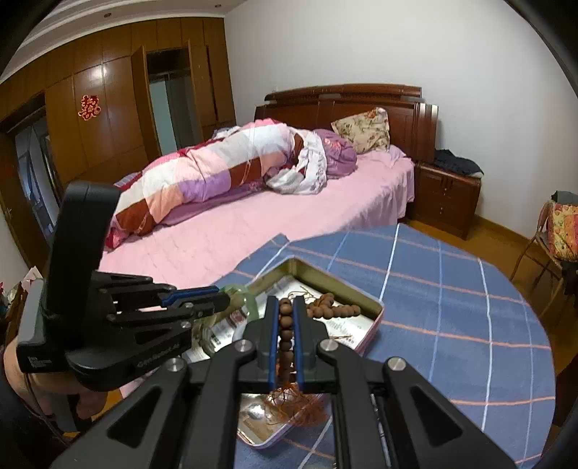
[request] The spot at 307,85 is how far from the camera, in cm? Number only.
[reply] 187.8
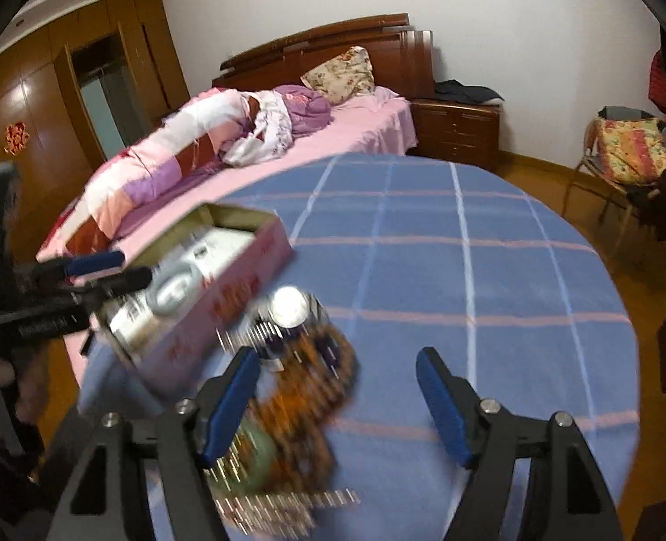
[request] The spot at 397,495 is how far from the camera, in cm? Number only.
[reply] 11.3
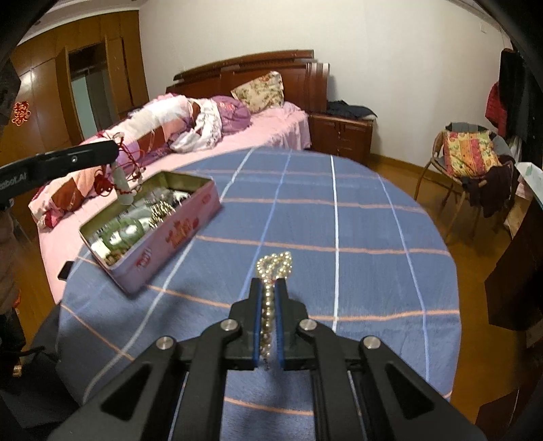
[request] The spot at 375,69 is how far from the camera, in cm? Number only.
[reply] 120.9
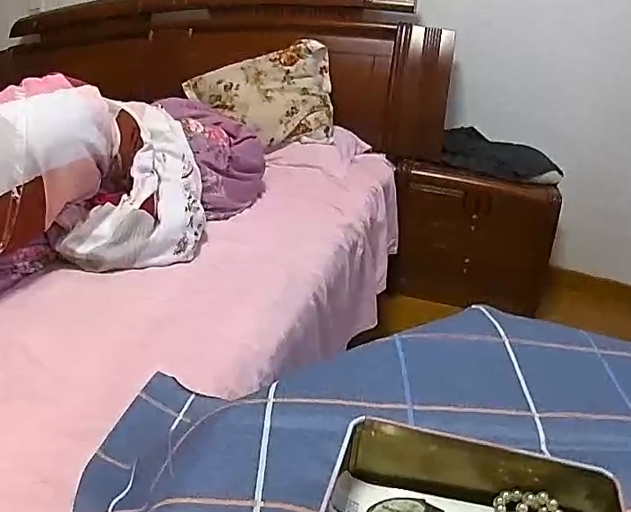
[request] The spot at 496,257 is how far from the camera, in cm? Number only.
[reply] 170.8
